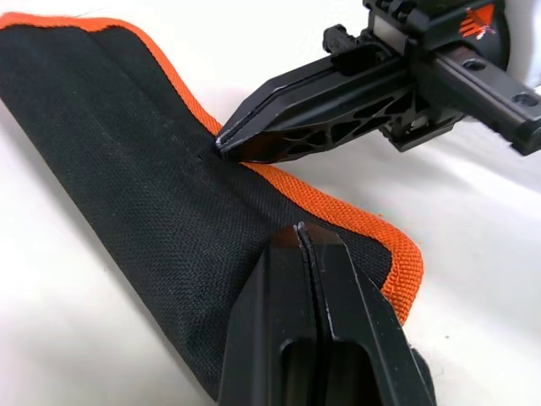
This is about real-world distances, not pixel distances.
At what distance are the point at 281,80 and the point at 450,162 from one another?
0.376ft

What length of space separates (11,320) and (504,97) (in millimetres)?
160

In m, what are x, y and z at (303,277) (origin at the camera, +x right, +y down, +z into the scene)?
(0.006, 0.015, 0.067)

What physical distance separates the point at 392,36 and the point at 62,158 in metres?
0.12

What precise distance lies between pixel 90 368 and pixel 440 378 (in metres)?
0.10

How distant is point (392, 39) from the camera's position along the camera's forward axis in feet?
0.39

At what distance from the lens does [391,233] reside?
0.369 feet

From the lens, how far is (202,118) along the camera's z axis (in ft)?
0.47

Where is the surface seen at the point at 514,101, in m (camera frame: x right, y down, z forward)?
(0.070, -0.029, 0.094)

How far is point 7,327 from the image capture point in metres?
0.10

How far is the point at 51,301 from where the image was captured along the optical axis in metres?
0.10

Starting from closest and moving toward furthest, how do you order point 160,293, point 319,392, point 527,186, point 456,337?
1. point 319,392
2. point 160,293
3. point 456,337
4. point 527,186

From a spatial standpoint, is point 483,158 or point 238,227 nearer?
point 238,227

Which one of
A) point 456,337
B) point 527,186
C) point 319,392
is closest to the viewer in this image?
point 319,392

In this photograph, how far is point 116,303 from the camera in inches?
4.24

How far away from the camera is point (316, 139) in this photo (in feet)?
0.41

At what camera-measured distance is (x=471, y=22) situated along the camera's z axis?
105 millimetres

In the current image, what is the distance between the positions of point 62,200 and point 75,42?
3.00 inches

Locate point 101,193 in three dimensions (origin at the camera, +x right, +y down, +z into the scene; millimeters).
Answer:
(-53, -2, 104)

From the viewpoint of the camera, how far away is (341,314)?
2.34 inches

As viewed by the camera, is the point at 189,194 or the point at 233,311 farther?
the point at 189,194

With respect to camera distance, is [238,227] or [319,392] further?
[238,227]
